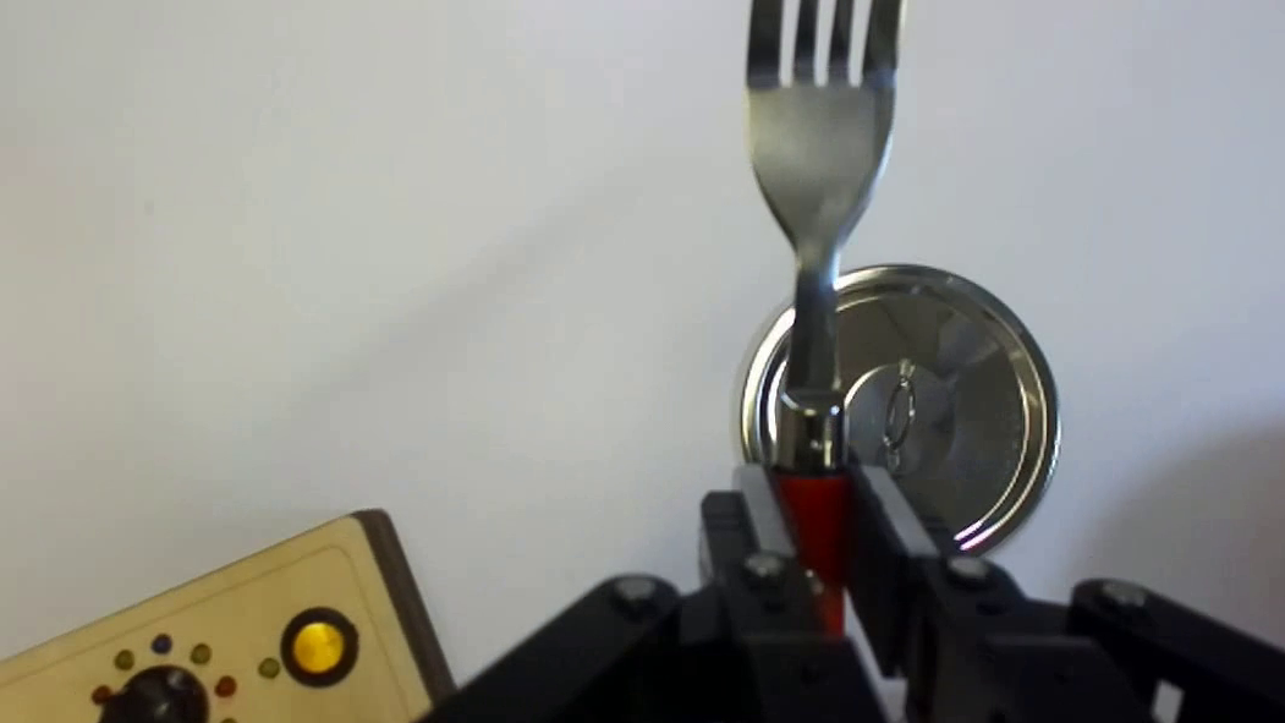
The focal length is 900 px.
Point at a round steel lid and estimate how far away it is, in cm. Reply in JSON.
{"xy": [944, 371], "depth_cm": 28.9}
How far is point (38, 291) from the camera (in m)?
0.32
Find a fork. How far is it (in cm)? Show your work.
Position in the image: (819, 126)
Edge pixels: (788, 469), (822, 61)
Size in the image = √((822 - 788)² + (469 - 61)²) = 409 px
Real size ≈ 7.3 cm
Depth = focal length · real size / size in the image = 900 · 7.3 / 409 = 16.1 cm
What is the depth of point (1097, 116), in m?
0.30
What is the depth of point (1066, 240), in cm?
29.4
